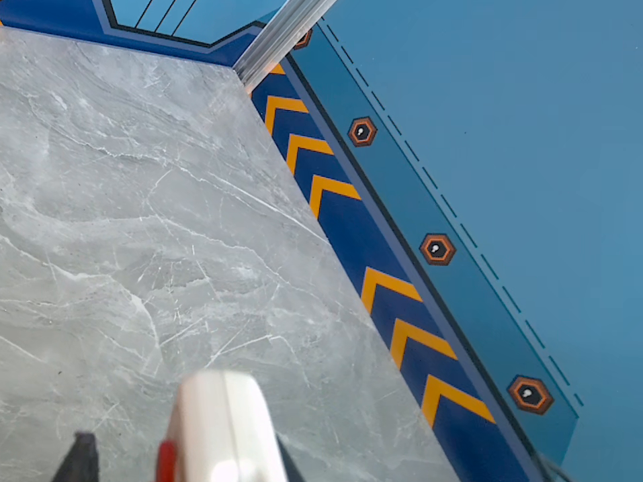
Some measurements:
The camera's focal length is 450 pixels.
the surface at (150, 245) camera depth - 453 mm
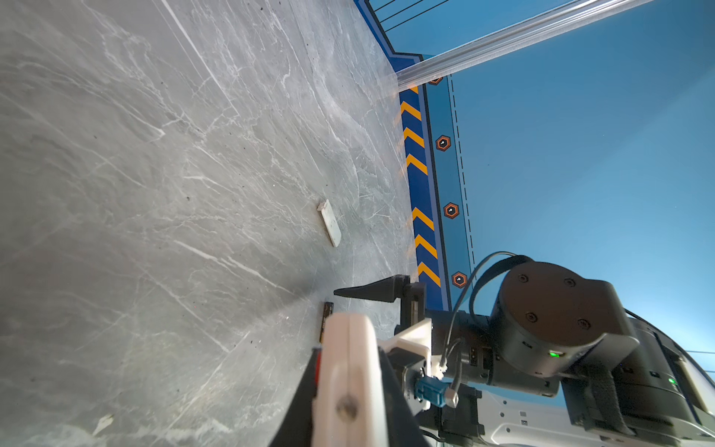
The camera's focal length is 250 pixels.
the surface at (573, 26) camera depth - 622 mm
